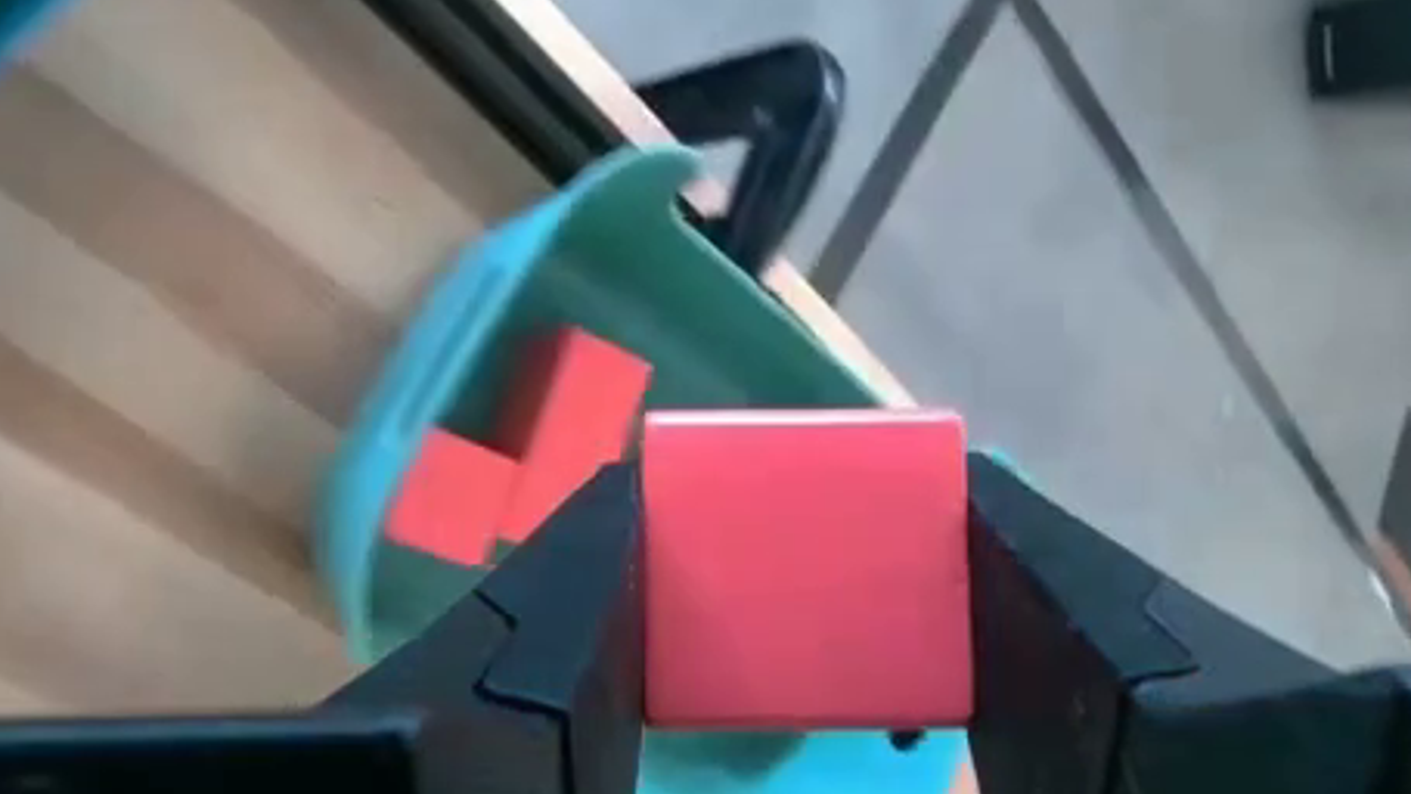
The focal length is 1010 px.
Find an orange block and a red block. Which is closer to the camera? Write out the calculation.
Orange block: at (584, 379), depth ~ 28.1 cm
Red block: at (804, 500), depth ~ 9.3 cm
Comparison: 9.3 < 28.1
Answer: red block
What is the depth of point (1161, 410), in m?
1.76
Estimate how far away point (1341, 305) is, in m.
2.21
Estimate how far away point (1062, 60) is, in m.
1.58
